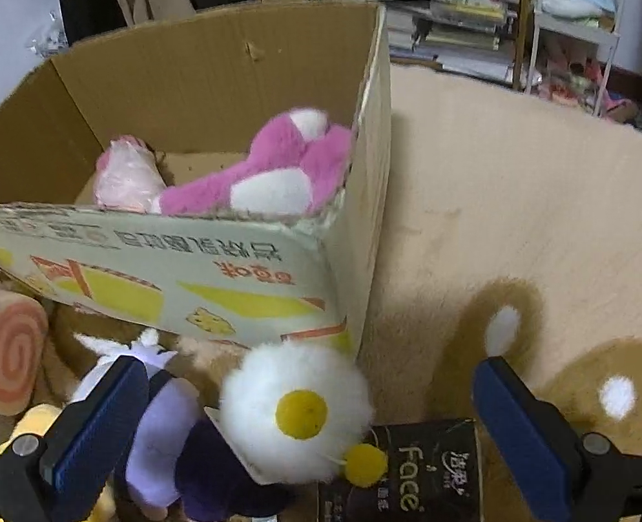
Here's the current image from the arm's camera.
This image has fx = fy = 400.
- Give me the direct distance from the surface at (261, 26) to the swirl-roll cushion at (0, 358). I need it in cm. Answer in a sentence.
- Taking depth into account, the surface at (261, 26) and the swirl-roll cushion at (0, 358) are 24.9 cm apart.
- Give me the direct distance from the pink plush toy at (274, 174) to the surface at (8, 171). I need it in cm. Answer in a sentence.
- Taking depth into account, the pink plush toy at (274, 174) and the surface at (8, 171) are 19.7 cm apart.
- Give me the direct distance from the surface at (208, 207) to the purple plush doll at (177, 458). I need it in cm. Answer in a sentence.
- Taking depth into account, the surface at (208, 207) and the purple plush doll at (177, 458) are 11.0 cm apart.
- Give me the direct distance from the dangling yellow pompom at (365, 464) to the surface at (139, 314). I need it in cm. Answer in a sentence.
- Taking depth into account, the dangling yellow pompom at (365, 464) and the surface at (139, 314) are 13.1 cm apart.
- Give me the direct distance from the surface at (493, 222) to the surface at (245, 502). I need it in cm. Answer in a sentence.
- Taking depth into account, the surface at (493, 222) and the surface at (245, 502) are 19.7 cm apart.
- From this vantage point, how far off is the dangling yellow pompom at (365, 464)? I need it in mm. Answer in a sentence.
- From where the picture was taken, the dangling yellow pompom at (365, 464) is about 132 mm away.
